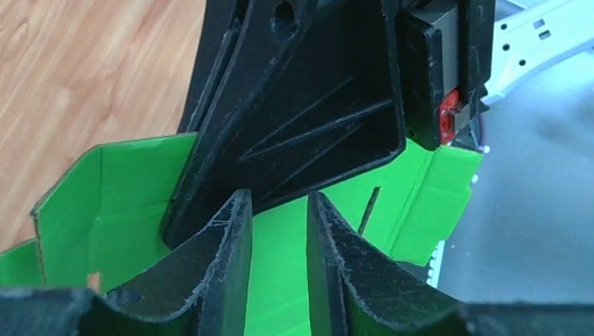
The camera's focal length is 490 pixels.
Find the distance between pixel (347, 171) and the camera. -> about 157 millimeters
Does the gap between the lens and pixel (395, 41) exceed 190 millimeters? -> no
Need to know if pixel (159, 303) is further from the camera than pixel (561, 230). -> no
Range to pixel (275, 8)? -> about 115 millimeters
